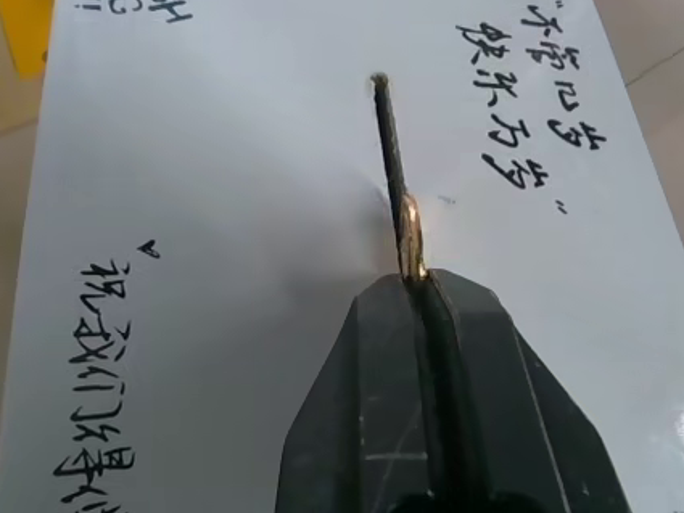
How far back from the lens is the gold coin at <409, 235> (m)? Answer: Somewhere near 0.111 m.
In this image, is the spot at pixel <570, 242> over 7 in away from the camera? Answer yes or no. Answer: No
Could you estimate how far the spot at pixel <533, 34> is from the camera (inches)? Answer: It's roughly 6.0 in from the lens.
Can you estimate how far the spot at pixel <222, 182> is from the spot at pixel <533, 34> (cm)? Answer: approx 8.8 cm
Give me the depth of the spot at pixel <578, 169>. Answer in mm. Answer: 137 mm, roughly.
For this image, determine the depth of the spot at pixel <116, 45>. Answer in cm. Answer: Approximately 12.7 cm.
